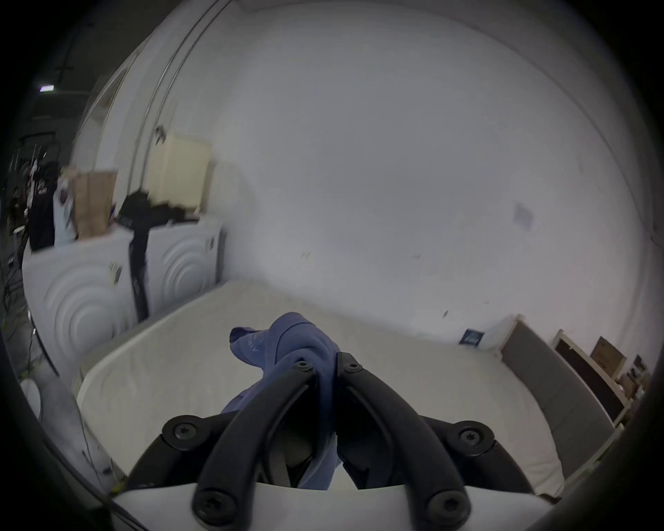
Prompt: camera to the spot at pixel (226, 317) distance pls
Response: 80.3cm.

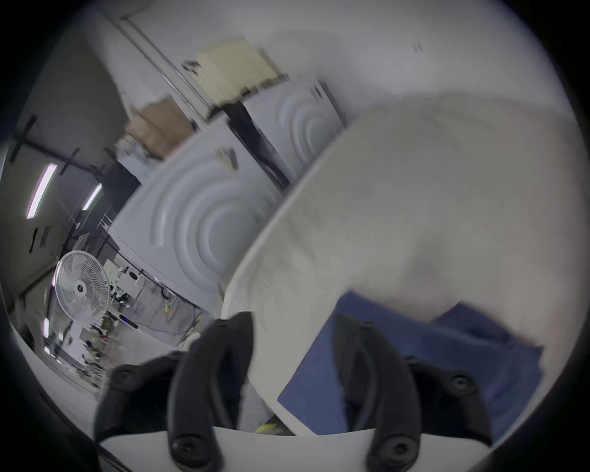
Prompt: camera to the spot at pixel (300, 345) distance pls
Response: 21.5cm.

